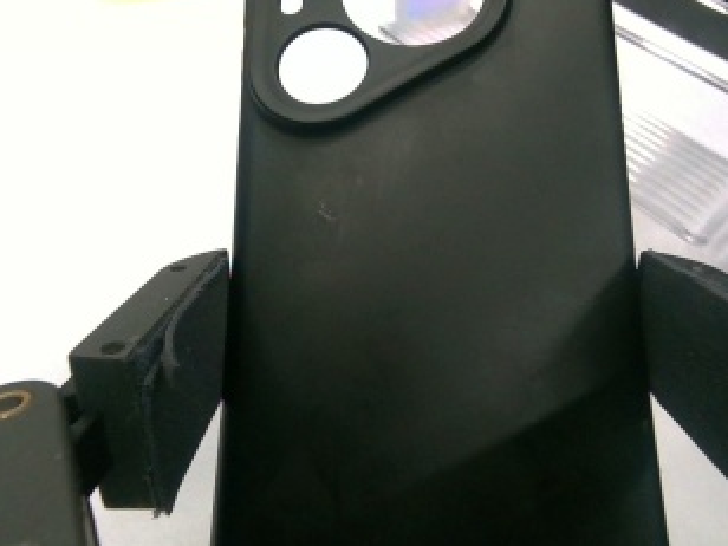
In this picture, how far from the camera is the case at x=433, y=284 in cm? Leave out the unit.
8.6

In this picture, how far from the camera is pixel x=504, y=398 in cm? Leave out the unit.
8.1

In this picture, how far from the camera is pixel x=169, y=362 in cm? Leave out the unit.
6.9

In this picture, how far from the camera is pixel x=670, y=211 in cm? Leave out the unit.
26.9

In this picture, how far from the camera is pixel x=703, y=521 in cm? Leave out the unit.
16.8

